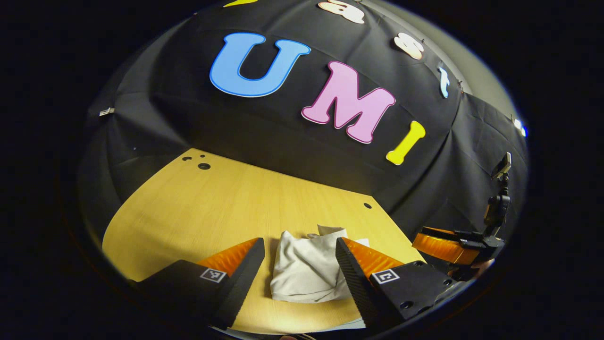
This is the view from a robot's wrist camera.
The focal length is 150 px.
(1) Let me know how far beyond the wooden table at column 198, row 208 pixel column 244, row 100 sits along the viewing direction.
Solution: About 4.1 inches further away.
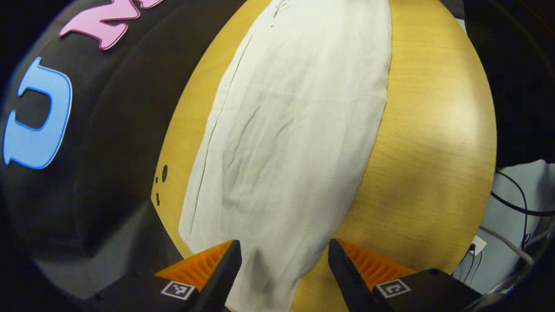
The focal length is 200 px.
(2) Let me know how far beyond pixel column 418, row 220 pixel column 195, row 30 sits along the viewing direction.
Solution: About 16.6 inches further away.
